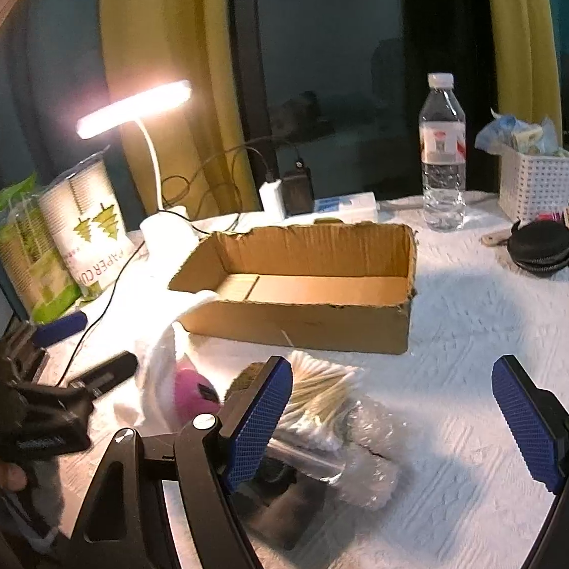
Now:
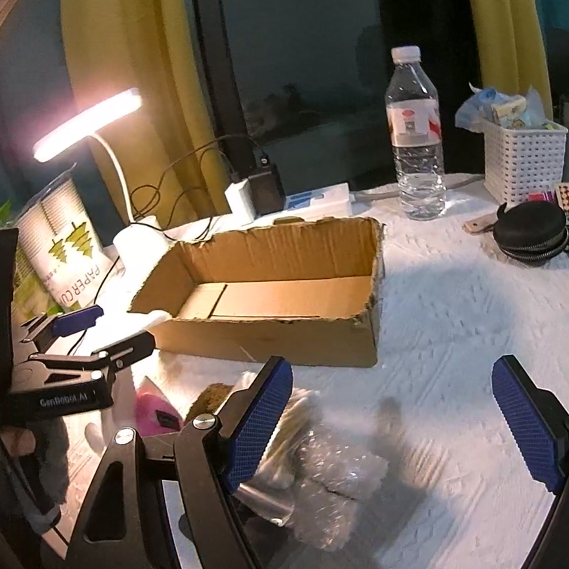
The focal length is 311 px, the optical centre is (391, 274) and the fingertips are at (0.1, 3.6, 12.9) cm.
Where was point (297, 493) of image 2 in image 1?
[344, 456]
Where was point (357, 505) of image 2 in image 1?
[397, 467]
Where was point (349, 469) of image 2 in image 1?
[392, 434]
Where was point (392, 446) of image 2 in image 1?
[424, 419]
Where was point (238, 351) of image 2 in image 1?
[279, 335]
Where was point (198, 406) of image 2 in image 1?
[240, 382]
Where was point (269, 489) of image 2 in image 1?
[320, 452]
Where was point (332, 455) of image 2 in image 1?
[378, 421]
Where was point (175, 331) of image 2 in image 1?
[217, 312]
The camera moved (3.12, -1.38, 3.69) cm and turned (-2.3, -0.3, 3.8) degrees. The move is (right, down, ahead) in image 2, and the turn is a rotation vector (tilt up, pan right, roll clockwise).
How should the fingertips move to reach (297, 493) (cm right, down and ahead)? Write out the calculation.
Match in image 1: (344, 456)
Lens distortion: too large to triangulate
Depth by eye: about 13.0 cm
Right of the camera: about -5.0 cm
Down from the camera: about 11.7 cm
From the fingertips = (right, down, depth) - fingertips = (-5.0, 11.7, 13.0) - (0.1, 3.6, 12.9) = (-5.1, 8.1, 0.1) cm
Would the fingertips close on that exact spot? no
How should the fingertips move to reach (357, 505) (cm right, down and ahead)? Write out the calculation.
Match in image 1: (397, 467)
Lens distortion: too large to triangulate
Depth by eye: about 13.6 cm
Right of the camera: about -1.9 cm
Down from the camera: about 12.8 cm
From the fingertips = (right, down, depth) - fingertips = (-1.9, 12.8, 13.6) - (0.1, 3.6, 12.9) = (-2.0, 9.2, 0.7) cm
Would the fingertips close on that exact spot? no
